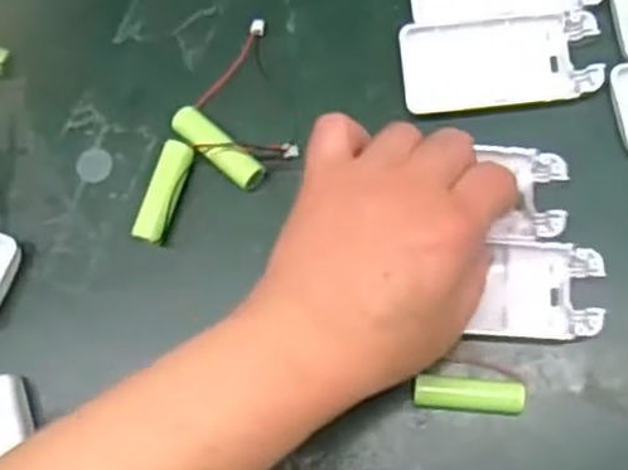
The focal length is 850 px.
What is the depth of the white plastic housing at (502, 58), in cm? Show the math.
Endpoints: (402, 81), (604, 64)
Real size ≈ 9.8 cm
Size in pixels = √((604 - 402)² + (81 - 64)²) = 203 px
Distance from the camera = focal length · real size / size in pixels = 850 · 9.8 / 203 = 41.0 cm
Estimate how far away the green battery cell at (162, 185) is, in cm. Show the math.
Endpoints: (182, 141), (144, 242)
Real size ≈ 5.0 cm
Size in pixels = √((182 - 144)² + (242 - 141)²) = 108 px
Distance from the camera = focal length · real size / size in pixels = 850 · 5.0 / 108 = 39.4 cm
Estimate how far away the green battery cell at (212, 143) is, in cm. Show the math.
Endpoints: (175, 113), (259, 183)
Real size ≈ 5.2 cm
Size in pixels = √((259 - 175)² + (183 - 113)²) = 109 px
Distance from the camera = focal length · real size / size in pixels = 850 · 5.2 / 109 = 40.6 cm
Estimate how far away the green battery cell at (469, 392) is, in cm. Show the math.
Endpoints: (413, 391), (526, 398)
Real size ≈ 5.1 cm
Size in pixels = √((526 - 413)² + (398 - 391)²) = 113 px
Distance from the camera = focal length · real size / size in pixels = 850 · 5.1 / 113 = 38.4 cm
